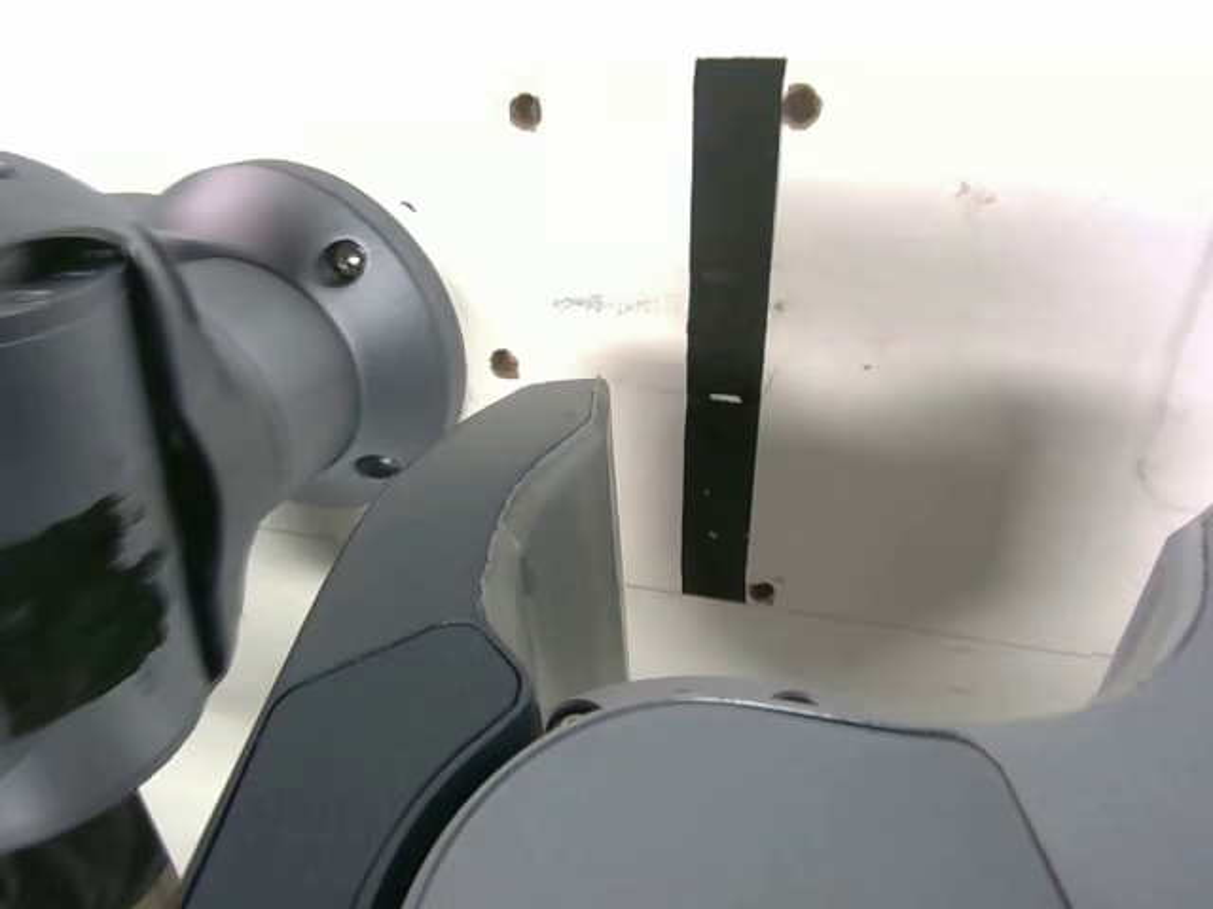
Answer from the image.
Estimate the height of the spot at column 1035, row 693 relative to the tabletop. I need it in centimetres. Roughly 0.0cm
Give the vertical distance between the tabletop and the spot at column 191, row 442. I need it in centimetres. Roughly 8.2cm
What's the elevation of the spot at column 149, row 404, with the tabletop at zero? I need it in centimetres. Roughly 8.8cm
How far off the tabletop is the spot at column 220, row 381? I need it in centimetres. Roughly 6.8cm
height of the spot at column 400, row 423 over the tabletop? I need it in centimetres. Roughly 1.7cm
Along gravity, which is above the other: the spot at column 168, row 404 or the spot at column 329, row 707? The spot at column 329, row 707
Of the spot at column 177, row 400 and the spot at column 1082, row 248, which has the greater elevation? The spot at column 177, row 400
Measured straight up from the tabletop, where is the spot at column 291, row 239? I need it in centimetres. Roughly 1.8cm
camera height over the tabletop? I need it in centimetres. Roughly 18.4cm
